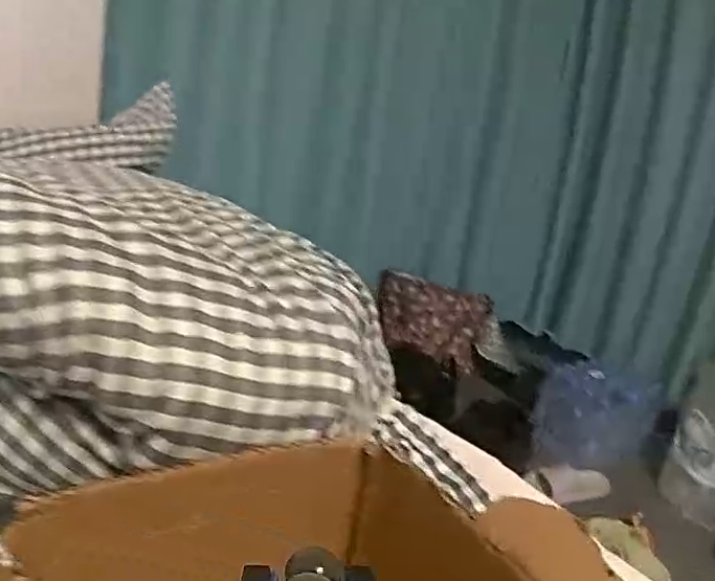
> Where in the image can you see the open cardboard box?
column 160, row 542
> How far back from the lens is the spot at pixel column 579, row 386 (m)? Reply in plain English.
Its depth is about 1.71 metres.
